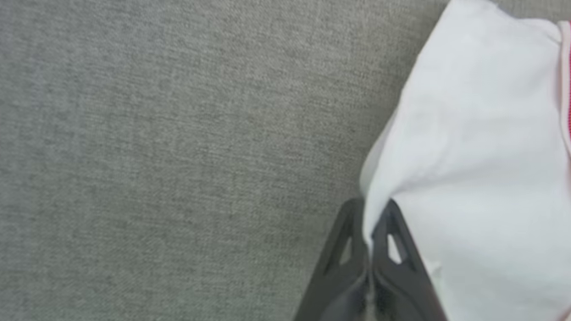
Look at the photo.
The distance between the lens and the white sleeve at (x=492, y=188) is 14 cm.
Relative to the camera, the spot at pixel (x=545, y=59) sits at a depth of 15 cm.
Taking depth into account, the spot at pixel (x=9, y=243) and the white sleeve at (x=492, y=188) are 15 cm apart.
The scene depth at the spot at pixel (x=322, y=181) is 14 cm.
The z-distance from the camera to the spot at pixel (x=52, y=185) is 13 cm.
The camera is separated from the spot at pixel (x=534, y=190) by 15 cm.
The additional distance from the camera to the spot at pixel (x=545, y=74), beyond the spot at pixel (x=9, y=243), is 2 cm.
